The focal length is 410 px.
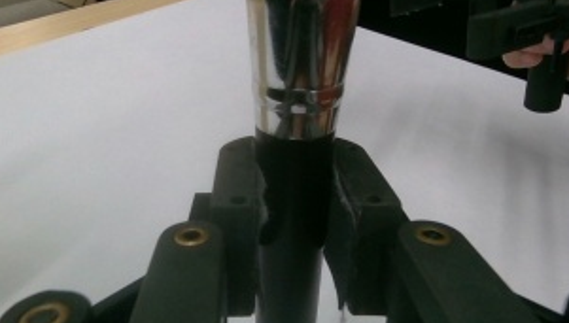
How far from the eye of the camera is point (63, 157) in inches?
10.52

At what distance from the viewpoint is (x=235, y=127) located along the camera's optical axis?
332 mm

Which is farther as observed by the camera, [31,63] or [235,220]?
[31,63]

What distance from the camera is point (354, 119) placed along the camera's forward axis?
0.38 m

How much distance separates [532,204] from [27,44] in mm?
497

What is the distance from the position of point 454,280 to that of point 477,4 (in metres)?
0.29

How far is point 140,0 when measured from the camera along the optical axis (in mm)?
564

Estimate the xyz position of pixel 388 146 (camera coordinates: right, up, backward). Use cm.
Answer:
(8.7, 1.3, -35.4)

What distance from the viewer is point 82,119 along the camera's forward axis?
30.1cm

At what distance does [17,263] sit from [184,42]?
11.78 inches

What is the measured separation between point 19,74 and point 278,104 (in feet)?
1.16

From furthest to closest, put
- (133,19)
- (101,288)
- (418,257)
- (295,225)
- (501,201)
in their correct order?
(133,19), (501,201), (101,288), (295,225), (418,257)

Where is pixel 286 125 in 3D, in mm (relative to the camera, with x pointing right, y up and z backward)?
(0, 6, -73)

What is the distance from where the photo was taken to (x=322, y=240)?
0.09 metres

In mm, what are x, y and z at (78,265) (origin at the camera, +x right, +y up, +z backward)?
(-109, -55, -209)

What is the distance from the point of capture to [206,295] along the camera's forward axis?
55 millimetres

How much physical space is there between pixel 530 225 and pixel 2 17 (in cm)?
173.7

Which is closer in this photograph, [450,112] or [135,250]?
[135,250]

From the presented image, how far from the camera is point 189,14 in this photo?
502mm

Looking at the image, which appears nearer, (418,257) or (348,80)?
(418,257)

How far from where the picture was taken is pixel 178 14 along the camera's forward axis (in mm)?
497

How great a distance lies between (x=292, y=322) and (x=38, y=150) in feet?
0.80

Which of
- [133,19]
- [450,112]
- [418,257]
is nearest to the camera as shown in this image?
[418,257]
